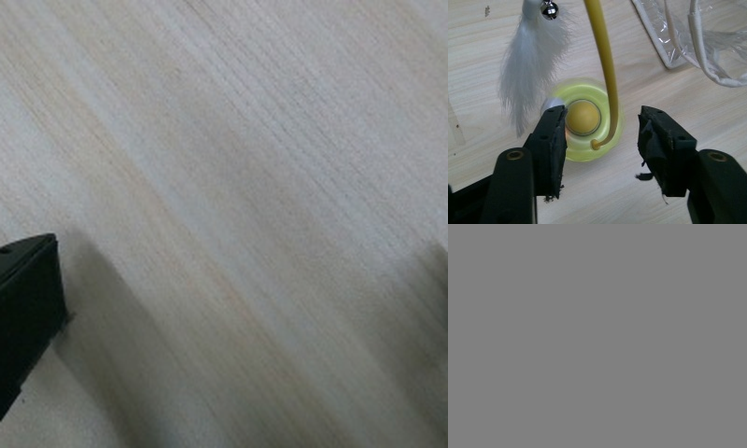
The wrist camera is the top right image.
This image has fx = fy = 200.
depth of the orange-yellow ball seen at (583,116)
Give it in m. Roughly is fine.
Around 0.20 m.
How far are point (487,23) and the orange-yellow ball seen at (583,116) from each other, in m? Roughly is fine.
Around 0.19 m.
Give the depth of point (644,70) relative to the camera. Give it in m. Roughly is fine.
Around 0.29 m.
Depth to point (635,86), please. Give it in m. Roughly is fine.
Around 0.28 m.
